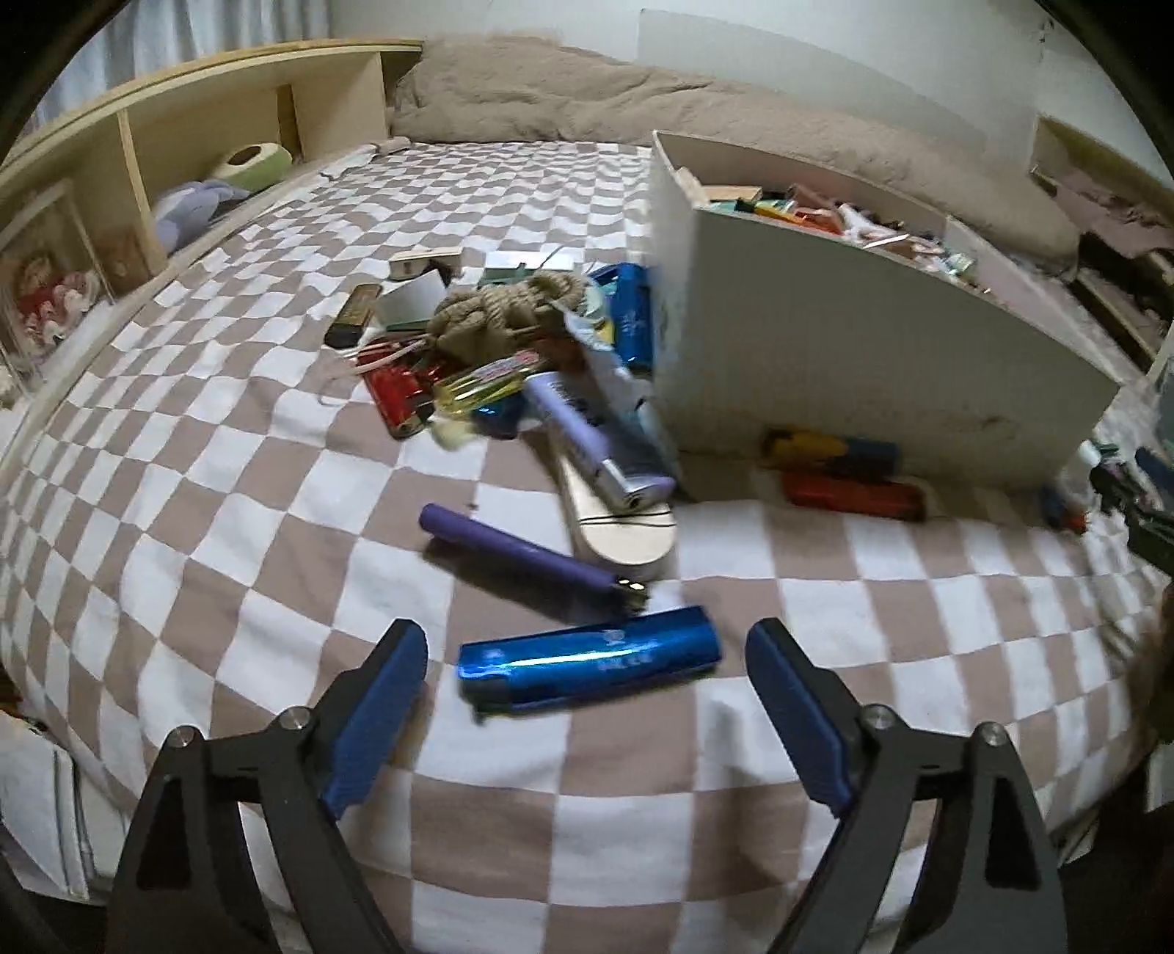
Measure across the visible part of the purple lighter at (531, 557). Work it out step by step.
Actual span ≈ 8.1 cm
Edge pixels: (419, 514), (646, 602)
Span in the image = √((646 - 419)² + (602 - 514)²) = 243 px
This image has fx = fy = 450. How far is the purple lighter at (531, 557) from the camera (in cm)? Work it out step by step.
Depth = focal length · actual span / span in the image = 450 · 8.1 / 243 = 15.0 cm
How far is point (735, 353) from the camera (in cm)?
16.3
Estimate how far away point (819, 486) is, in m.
0.182
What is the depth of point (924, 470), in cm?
20.0
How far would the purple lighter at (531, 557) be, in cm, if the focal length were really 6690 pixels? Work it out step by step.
Depth = focal length · actual span / span in the image = 6690 · 8.1 / 243 = 223.0 cm
